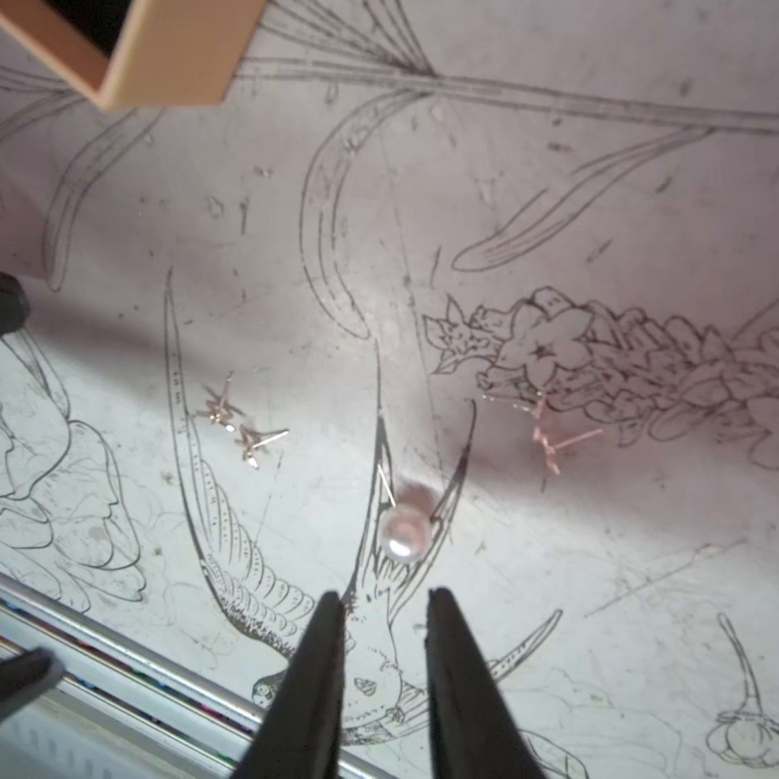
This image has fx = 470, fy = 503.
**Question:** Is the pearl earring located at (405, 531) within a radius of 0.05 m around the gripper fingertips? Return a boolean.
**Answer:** True

